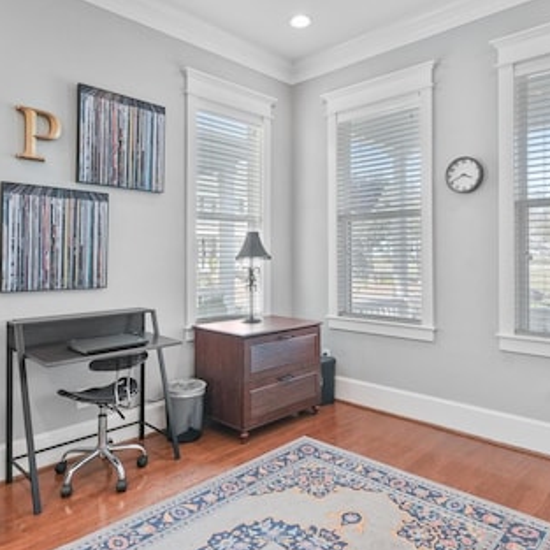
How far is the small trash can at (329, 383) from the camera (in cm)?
395.7
